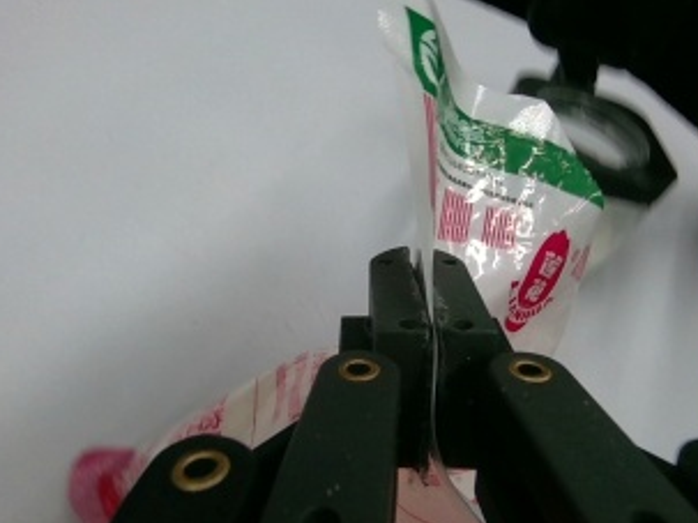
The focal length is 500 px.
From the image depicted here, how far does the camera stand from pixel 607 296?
10.85 inches

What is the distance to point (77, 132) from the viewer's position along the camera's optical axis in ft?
0.876

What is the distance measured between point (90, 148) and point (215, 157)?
6.2cm

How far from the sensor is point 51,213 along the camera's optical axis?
0.753 feet

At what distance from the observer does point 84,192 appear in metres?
0.242

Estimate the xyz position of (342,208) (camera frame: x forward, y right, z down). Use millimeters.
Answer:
(274, -3, -29)

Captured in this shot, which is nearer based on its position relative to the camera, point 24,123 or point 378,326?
point 378,326

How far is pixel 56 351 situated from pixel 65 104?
6.23 inches

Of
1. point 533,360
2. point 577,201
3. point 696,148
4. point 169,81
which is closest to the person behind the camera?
point 533,360

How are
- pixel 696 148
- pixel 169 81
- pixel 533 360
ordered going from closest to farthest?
1. pixel 533 360
2. pixel 169 81
3. pixel 696 148

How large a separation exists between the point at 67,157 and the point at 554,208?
0.763 ft

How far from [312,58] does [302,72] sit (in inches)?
0.93

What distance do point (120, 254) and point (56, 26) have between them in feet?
0.666

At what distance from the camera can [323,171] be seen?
29.1 centimetres

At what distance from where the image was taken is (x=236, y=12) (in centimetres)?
39.3

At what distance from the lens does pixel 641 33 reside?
0.246 metres

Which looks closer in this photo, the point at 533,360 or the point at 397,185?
the point at 533,360

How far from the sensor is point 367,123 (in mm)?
335

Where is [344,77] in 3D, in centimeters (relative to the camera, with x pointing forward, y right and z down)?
(36.8, -0.3, -13.6)

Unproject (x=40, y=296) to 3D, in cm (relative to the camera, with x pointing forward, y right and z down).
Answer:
(20.1, -12.2, 1.4)

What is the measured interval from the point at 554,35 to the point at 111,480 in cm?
27.1

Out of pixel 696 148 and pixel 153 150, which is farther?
pixel 696 148

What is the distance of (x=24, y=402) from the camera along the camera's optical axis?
0.571ft
